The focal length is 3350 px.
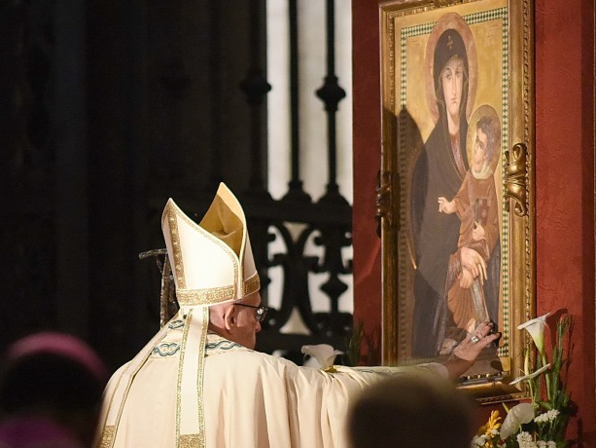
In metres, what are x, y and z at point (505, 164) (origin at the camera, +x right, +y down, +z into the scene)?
(0.84, -0.24, 13.56)

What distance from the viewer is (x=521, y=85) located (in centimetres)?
1342

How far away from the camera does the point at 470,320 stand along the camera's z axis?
45.9 feet

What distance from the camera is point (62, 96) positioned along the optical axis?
1942cm

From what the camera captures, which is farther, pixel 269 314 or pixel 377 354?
pixel 269 314

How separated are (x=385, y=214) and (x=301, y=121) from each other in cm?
656

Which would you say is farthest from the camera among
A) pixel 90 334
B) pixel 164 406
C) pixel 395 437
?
pixel 90 334

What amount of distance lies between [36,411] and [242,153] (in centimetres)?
1406

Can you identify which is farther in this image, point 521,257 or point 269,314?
point 269,314

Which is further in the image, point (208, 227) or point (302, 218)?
point (302, 218)

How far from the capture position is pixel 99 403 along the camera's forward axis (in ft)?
23.0

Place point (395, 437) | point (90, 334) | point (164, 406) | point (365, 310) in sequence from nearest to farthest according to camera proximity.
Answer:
point (395, 437) < point (164, 406) < point (365, 310) < point (90, 334)

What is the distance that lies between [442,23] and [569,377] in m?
1.91

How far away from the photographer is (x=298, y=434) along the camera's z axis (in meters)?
12.8

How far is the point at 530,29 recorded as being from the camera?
43.9ft

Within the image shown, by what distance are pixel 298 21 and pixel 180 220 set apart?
7.94 metres

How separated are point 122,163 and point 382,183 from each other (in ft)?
15.6

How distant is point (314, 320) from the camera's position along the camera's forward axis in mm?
20405

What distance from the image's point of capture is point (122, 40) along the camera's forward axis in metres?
19.6

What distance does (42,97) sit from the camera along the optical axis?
1951 centimetres

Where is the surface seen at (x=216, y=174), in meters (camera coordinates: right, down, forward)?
(-0.50, -0.30, 20.51)

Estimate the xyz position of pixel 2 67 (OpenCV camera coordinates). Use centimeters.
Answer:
(-171, -90, 1937)

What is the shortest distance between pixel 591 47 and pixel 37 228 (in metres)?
6.86
